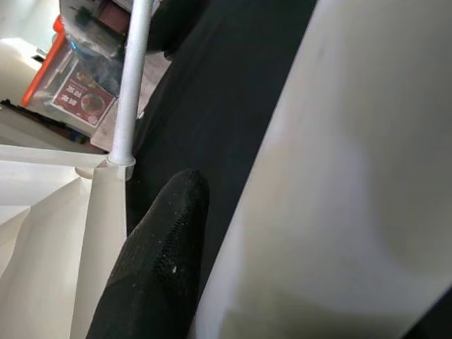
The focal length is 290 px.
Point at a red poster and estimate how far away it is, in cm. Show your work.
Pixel: (80, 98)
Opposite edges: (73, 114), (95, 81)
Span in pixels = sqrt((95 - 73)**2 + (114 - 81)**2) = 40 px
Real span ~ 16.0 cm
Distance from the camera = focal length * real span / span in pixels = 290 * 16.0 / 40 = 116.0 cm
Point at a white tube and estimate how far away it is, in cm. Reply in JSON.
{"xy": [120, 155], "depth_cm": 59.1}
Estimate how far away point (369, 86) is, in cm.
7.9
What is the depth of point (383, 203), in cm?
6.9
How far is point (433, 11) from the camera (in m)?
0.075
